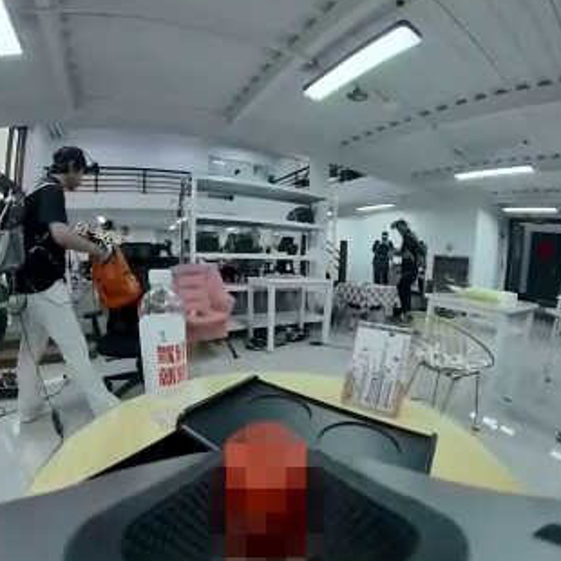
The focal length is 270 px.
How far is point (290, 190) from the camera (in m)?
3.21
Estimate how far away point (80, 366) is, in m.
1.34
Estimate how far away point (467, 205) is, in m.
4.74
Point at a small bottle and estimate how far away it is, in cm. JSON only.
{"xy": [163, 313], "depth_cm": 35.3}
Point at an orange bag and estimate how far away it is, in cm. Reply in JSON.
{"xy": [114, 281], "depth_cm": 161.4}
